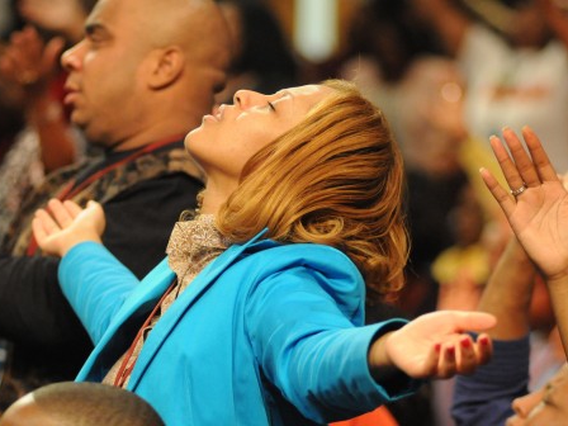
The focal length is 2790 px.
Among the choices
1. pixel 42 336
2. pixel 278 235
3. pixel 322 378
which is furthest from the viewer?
pixel 42 336

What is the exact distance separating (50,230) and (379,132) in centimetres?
113

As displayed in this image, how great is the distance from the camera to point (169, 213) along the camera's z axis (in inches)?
224

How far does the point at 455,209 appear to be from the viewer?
455 inches

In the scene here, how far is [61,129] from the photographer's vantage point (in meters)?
7.28

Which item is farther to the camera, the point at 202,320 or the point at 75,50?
the point at 75,50

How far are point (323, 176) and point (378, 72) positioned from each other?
29.0 ft

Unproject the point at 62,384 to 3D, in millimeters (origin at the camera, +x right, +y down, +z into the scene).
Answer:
(-293, 228, 3700)

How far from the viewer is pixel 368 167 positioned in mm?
4373

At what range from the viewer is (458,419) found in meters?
5.81

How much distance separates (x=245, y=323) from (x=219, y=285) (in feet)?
0.45

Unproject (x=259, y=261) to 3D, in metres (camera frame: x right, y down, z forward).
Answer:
(-0.04, 0.07, 4.17)

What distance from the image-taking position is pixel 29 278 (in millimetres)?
5475

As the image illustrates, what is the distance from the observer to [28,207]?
6.20 meters

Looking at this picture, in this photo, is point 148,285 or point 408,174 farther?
point 408,174

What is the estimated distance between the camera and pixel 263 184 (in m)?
4.32

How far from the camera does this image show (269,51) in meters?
12.9

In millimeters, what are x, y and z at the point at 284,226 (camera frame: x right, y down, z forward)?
(1, 20, 4265)

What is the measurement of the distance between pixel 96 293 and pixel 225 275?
2.39 feet

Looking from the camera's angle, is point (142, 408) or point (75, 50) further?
point (75, 50)

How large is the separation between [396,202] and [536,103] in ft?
21.2

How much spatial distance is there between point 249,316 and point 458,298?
14.3ft

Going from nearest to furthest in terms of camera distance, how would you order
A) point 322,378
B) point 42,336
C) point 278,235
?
point 322,378 < point 278,235 < point 42,336
